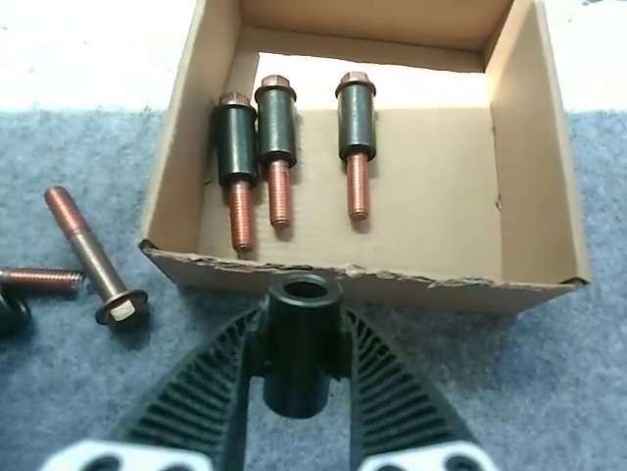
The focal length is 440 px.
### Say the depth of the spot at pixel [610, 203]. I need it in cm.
Roughly 22.6 centimetres

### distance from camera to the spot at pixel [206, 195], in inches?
Roughly 8.1 inches

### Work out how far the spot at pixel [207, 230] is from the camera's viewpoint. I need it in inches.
Roughly 7.9 inches

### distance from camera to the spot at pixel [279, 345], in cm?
Roughly 11.5 centimetres

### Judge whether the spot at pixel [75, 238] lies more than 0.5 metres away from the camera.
Nope

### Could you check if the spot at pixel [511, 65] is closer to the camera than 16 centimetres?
Nope

